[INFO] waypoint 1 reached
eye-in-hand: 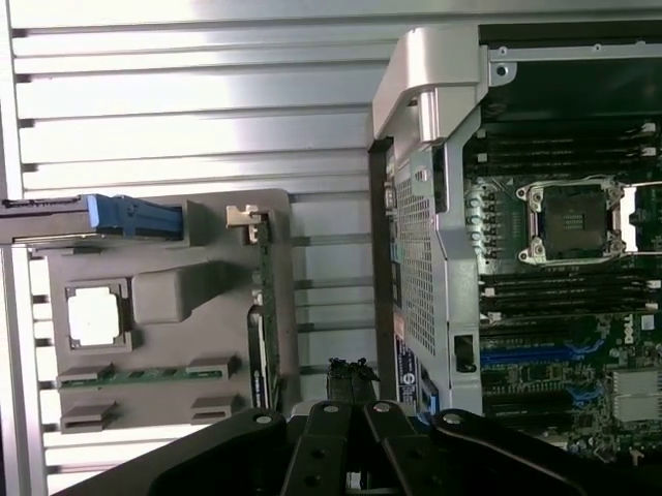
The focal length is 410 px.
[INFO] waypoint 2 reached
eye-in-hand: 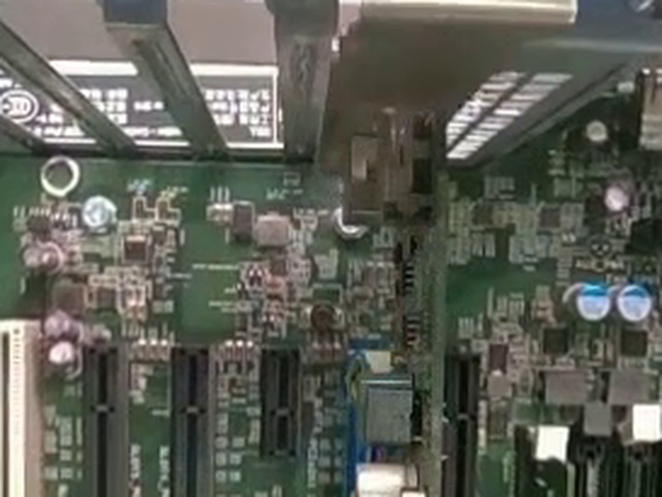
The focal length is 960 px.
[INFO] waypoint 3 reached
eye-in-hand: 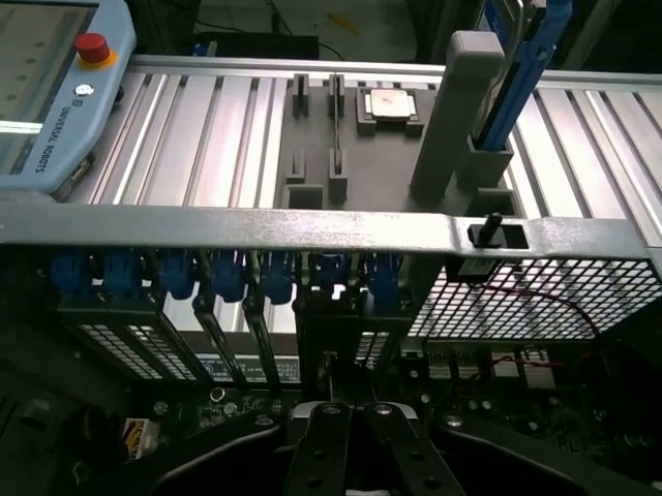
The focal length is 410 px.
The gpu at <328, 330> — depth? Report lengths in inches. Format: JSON {"value_in": 6.9}
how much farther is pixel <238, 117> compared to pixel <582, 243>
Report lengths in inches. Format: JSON {"value_in": 11.2}
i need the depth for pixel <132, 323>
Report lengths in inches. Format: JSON {"value_in": 6.7}
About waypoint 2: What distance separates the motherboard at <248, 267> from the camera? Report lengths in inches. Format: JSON {"value_in": 8.8}
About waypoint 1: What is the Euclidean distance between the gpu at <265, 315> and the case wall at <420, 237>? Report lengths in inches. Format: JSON {"value_in": 4.9}
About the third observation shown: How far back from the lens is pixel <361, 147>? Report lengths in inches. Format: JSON {"value_in": 15.5}
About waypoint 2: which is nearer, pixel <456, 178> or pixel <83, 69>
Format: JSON {"value": "pixel <83, 69>"}
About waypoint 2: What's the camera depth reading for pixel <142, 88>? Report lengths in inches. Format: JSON {"value_in": 6.1}
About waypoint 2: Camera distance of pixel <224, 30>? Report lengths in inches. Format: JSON {"value_in": 5.0}
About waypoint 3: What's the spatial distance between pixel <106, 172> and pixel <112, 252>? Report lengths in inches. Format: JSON {"value_in": 10.2}
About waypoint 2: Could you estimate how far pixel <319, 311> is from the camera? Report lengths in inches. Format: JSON {"value_in": 8.8}
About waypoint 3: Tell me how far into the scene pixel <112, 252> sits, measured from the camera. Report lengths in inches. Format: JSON {"value_in": 6.0}
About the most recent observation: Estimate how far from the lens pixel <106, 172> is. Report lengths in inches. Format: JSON {"value_in": 14.6}
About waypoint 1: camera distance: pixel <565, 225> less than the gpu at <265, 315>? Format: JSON {"value": false}
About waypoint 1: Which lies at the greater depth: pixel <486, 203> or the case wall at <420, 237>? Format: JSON {"value": "pixel <486, 203>"}
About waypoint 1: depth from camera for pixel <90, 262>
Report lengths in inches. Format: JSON {"value_in": 14.2}
